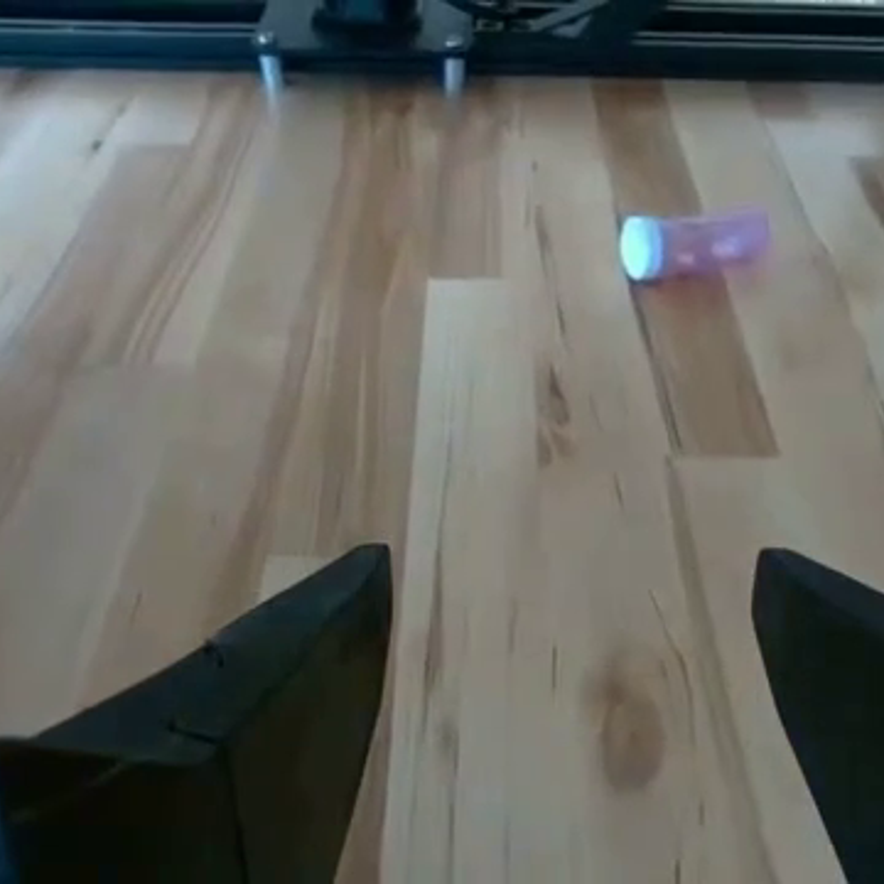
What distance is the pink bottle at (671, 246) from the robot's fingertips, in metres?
Approx. 0.259 m.

